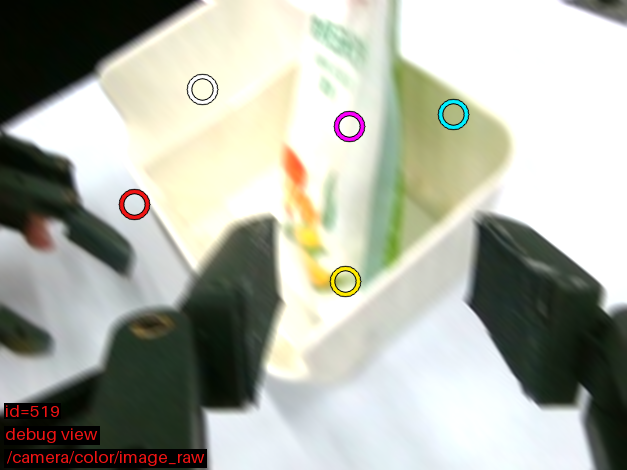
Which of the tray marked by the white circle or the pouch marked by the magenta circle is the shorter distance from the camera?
the pouch
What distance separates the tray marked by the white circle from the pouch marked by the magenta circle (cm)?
about 18.8 cm
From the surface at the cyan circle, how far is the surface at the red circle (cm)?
about 25.4 cm
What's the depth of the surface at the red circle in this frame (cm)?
about 34.2 cm
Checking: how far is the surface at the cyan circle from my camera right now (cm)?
about 19.4 cm
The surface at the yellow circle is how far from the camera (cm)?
about 18.6 cm
